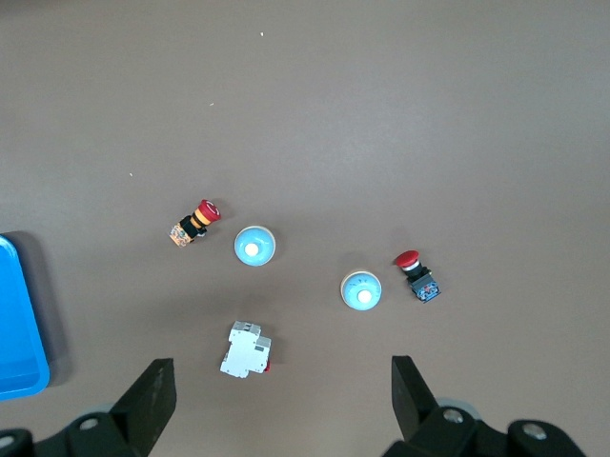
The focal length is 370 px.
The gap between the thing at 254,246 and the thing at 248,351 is 10 cm.
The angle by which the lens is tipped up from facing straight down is 8°.
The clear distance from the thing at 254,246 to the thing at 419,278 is 19 cm.
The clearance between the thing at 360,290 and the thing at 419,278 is 4 cm.
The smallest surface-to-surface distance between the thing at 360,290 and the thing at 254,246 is 12 cm.
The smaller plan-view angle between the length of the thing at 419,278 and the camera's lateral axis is 60°.
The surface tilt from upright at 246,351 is 86°.
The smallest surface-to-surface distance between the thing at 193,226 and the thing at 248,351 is 14 cm.
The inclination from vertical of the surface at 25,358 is 89°.
